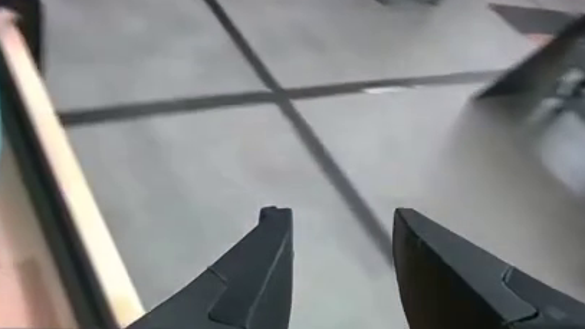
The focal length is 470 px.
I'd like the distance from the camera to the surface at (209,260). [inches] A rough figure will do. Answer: Maybe 54 inches.
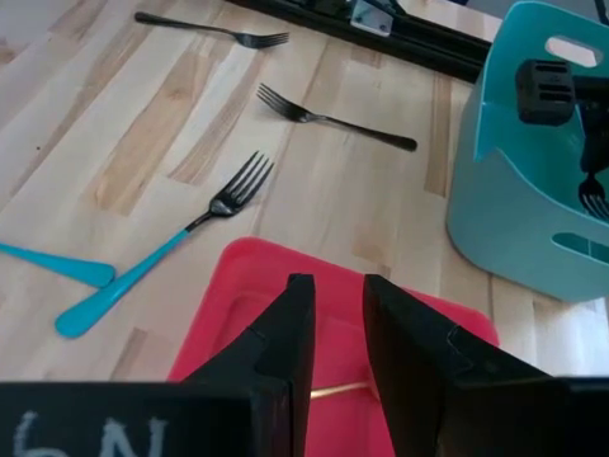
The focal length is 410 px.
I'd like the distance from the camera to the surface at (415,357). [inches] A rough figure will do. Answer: Maybe 3 inches.
